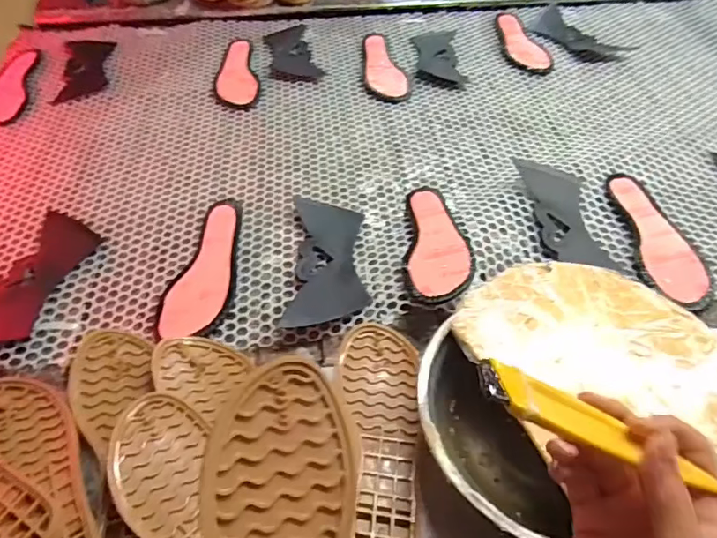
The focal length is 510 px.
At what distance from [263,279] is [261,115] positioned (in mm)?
355

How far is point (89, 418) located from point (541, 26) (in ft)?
3.444

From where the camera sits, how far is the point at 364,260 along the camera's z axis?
62.1 cm

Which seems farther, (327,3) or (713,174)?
(327,3)

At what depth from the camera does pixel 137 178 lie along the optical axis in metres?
0.720

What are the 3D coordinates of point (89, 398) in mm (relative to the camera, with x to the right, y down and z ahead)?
(-246, 118, 461)

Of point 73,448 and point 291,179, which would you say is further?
point 291,179

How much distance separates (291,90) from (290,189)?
25.8 cm

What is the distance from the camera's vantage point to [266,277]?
604 millimetres

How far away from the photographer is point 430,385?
1.374 ft

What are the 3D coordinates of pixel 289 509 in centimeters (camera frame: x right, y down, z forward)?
(-3.7, 12.9, 27.2)

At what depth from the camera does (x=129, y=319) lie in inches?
22.45

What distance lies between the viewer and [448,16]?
106.7 cm

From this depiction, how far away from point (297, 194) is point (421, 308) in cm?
27.3

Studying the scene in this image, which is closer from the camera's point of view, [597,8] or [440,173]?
[440,173]

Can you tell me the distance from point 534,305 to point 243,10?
89.6cm

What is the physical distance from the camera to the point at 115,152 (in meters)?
0.761

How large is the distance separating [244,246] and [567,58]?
2.361 feet

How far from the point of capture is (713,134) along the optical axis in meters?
0.810

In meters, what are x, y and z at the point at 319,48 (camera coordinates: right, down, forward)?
(-0.075, -0.424, 0.975)

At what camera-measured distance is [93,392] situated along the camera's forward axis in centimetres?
46.5

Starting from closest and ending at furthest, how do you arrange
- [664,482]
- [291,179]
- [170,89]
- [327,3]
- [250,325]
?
1. [664,482]
2. [250,325]
3. [291,179]
4. [170,89]
5. [327,3]

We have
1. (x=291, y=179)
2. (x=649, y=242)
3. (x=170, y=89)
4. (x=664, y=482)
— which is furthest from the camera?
(x=170, y=89)
